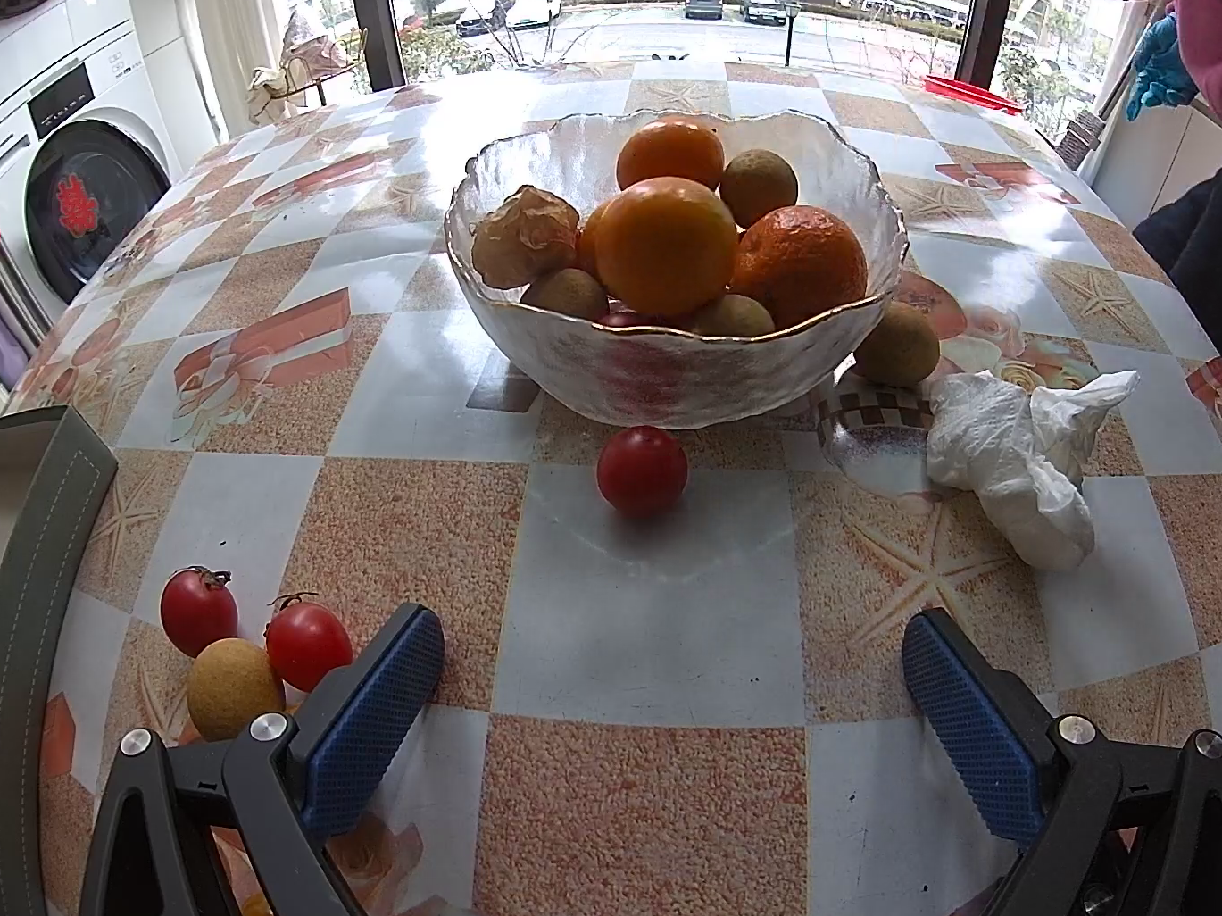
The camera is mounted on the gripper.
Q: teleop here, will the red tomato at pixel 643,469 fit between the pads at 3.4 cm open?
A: yes
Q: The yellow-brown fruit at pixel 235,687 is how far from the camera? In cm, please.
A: 8.0 cm
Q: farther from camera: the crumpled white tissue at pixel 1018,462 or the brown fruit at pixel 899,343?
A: the brown fruit
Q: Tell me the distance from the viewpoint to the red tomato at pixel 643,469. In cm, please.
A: 11.9 cm
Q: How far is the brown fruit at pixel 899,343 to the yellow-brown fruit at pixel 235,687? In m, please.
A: 0.185 m
